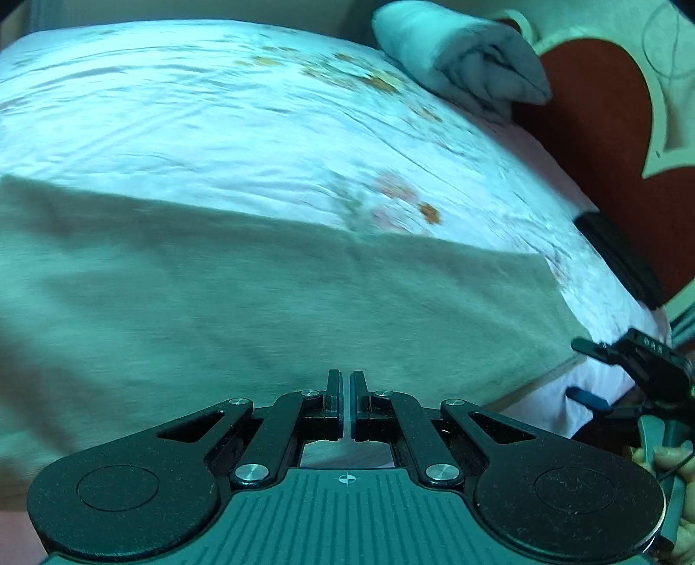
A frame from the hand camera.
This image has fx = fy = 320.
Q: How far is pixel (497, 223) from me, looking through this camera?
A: 41.8 centimetres.
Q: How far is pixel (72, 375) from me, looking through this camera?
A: 11.6 centimetres.
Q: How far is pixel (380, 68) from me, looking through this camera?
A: 82.4 centimetres.
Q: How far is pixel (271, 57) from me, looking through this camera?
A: 55.0 centimetres.
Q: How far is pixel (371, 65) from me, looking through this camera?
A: 80.4 centimetres.
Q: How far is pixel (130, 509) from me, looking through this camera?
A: 4.0 centimetres.
